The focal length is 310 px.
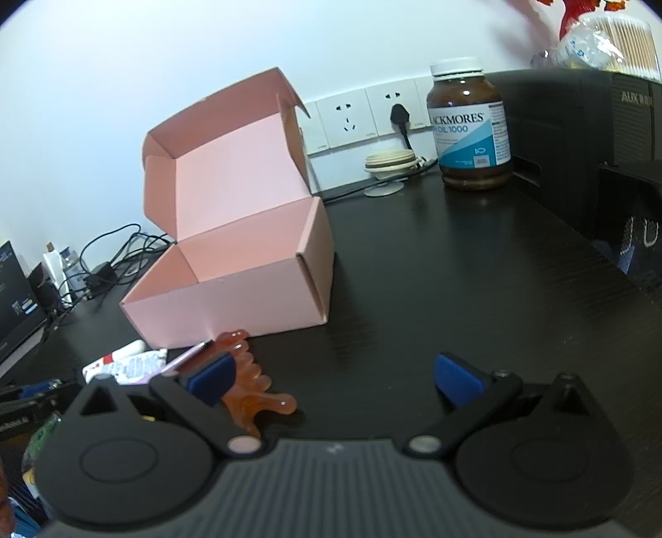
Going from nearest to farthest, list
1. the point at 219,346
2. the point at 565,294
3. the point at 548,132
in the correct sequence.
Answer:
the point at 565,294 < the point at 219,346 < the point at 548,132

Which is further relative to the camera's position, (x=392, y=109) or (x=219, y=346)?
(x=392, y=109)

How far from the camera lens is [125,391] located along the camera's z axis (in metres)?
0.074

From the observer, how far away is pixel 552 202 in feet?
0.950

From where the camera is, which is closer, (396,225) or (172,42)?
(396,225)

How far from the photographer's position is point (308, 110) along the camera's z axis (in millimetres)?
457

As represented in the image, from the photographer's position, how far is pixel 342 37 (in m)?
0.389

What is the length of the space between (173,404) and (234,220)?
0.826ft

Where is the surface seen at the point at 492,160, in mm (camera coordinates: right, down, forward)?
(187, -143, 304)

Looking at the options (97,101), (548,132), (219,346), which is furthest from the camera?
(97,101)

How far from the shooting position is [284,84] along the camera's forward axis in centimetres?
25.7

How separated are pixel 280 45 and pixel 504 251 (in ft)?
1.547

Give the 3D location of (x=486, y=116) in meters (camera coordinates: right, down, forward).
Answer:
(0.172, -0.187, 0.276)

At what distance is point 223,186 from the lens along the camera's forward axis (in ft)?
0.974

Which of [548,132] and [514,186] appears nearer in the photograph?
[548,132]

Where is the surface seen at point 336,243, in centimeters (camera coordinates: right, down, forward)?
(0.4, -4.1, 32.3)

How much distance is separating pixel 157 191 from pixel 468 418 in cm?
34.8

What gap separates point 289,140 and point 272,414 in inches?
8.74

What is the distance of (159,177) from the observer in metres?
0.297

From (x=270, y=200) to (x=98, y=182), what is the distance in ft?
1.846

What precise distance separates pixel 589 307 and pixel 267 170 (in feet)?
0.989

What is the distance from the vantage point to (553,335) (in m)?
0.143

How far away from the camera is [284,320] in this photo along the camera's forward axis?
215mm
